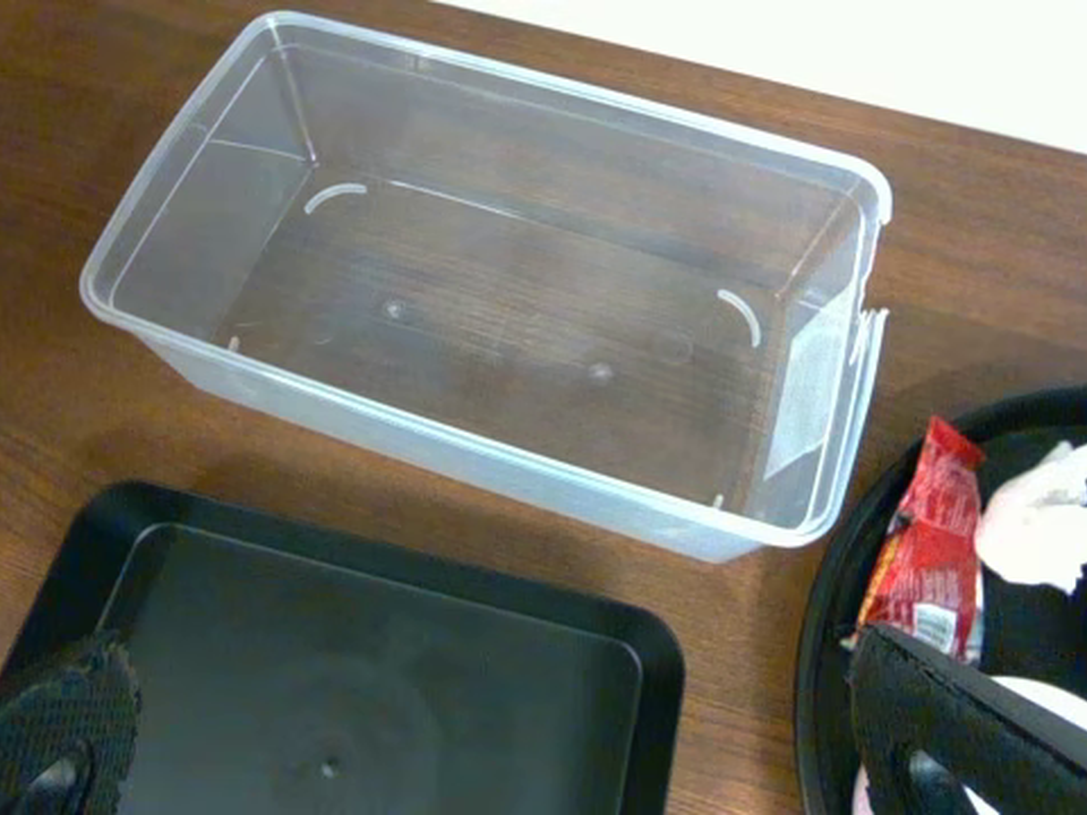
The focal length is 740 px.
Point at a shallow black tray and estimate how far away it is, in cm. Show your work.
Pixel: (377, 678)
Endpoints: (28, 621), (667, 783)
Apparent size = √((667 − 28)² + (783 − 621)²) = 659 px
True size ≈ 27.5 cm
Distance from the camera = focal length × true size / apparent size = 740 × 27.5 / 659 = 30.9 cm
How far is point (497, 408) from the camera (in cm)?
38.6
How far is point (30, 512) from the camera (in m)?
0.36
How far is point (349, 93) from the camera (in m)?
0.39
